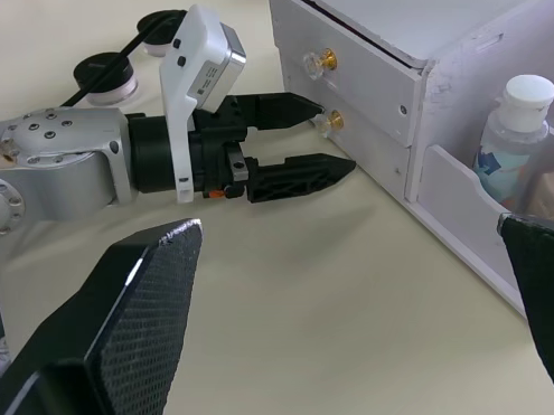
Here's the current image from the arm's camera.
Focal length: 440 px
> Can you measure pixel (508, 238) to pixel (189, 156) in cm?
That's roughly 20.5 cm.
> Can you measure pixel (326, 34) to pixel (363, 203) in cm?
That's roughly 11.6 cm.
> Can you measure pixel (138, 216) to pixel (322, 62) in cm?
That's roughly 16.9 cm.
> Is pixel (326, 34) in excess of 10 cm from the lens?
yes
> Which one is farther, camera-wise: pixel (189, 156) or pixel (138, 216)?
It would be pixel (138, 216).
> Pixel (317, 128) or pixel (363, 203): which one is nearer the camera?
Looks like pixel (363, 203).
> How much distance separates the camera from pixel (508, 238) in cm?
9.4 cm from the camera.
